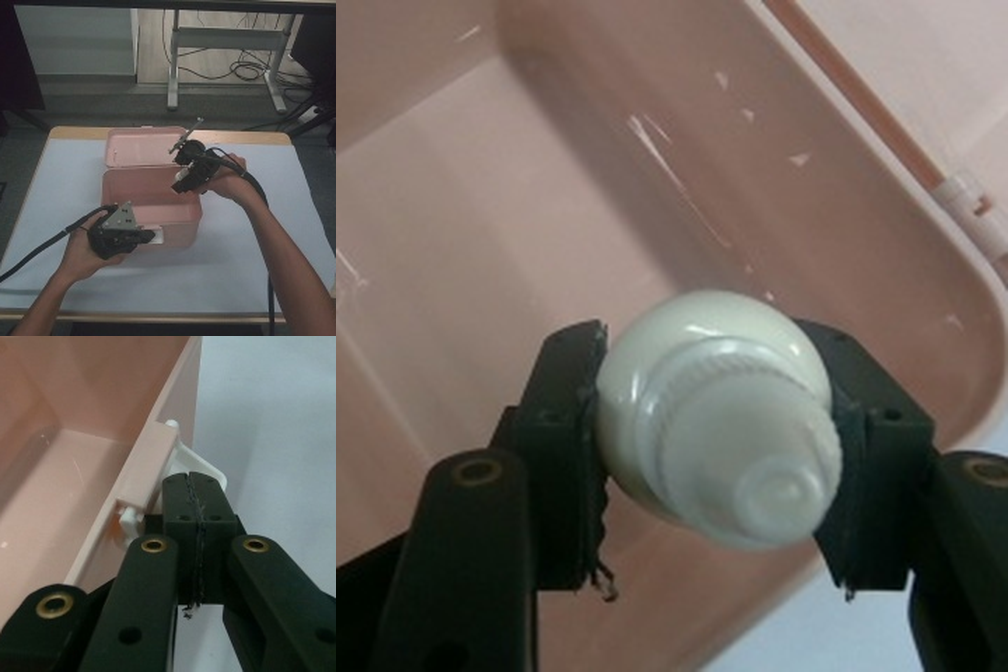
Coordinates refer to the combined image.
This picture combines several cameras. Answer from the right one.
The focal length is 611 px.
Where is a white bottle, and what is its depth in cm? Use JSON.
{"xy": [706, 416], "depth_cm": 7.3}
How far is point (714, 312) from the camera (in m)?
0.087
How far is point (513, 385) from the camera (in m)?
0.243
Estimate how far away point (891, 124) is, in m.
0.134
